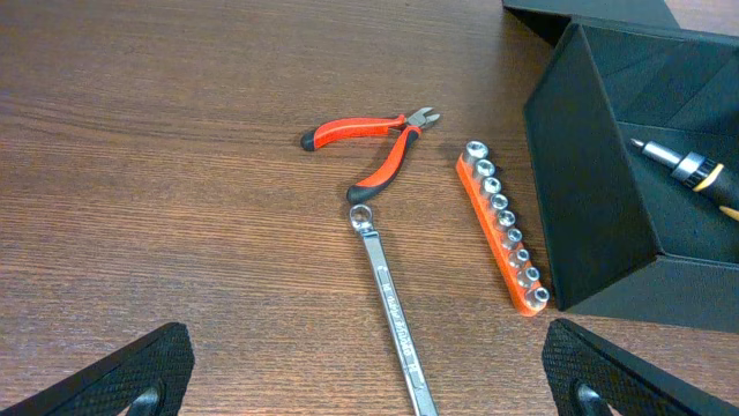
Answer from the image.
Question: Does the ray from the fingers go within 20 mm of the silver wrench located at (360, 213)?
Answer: no

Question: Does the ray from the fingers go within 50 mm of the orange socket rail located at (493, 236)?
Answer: no

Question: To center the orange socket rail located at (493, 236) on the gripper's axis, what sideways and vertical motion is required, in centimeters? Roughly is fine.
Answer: Shift 8 cm right and 5 cm down.

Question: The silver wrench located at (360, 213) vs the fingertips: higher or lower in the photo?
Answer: The silver wrench located at (360, 213) is higher in the photo.

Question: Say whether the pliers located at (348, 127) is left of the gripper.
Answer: yes

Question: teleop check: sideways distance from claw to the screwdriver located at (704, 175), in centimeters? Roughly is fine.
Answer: 25 cm right, approximately.

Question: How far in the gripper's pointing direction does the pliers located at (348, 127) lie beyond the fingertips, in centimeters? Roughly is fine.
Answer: That'd be 21 cm.

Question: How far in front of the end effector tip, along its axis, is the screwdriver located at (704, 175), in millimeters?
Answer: Roughly 185 mm.

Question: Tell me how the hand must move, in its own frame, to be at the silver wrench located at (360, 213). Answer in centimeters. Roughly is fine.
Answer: You'd move 1 cm left, 4 cm down and 15 cm forward.

